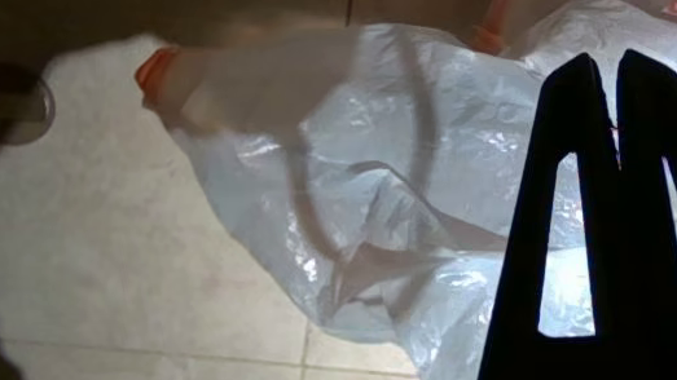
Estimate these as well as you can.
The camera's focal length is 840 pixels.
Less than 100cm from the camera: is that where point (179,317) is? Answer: Yes.
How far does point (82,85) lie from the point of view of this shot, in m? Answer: 0.634m.
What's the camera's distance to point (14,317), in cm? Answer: 69.4cm.
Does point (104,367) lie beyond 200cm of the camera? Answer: No.
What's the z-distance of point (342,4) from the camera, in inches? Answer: 23.5in.
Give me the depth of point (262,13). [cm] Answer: 60.4cm.
